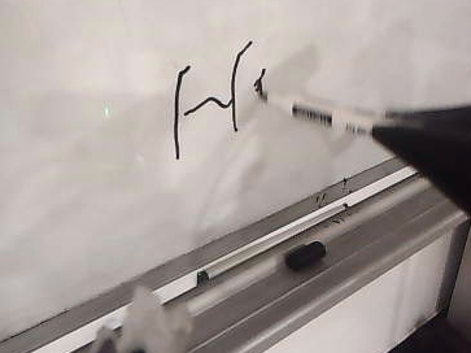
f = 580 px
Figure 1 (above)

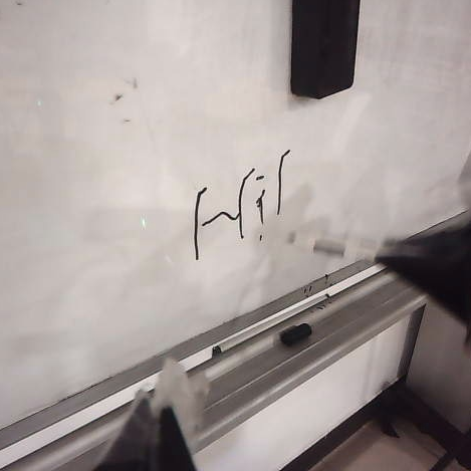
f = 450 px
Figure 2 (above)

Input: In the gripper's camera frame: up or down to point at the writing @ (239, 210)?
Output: Up.
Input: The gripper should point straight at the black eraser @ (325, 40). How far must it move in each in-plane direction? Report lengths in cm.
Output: Right: 10.8 cm; up: 14.7 cm.
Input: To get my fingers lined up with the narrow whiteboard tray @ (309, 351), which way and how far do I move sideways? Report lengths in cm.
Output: Right: 12.7 cm.
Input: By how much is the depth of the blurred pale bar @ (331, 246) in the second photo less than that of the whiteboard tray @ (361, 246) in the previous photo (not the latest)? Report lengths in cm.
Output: 8.9 cm.
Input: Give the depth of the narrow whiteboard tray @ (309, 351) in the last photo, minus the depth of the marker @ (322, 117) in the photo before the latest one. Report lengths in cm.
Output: 8.1 cm.
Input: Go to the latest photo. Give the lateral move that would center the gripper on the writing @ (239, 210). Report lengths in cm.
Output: Right: 4.9 cm.
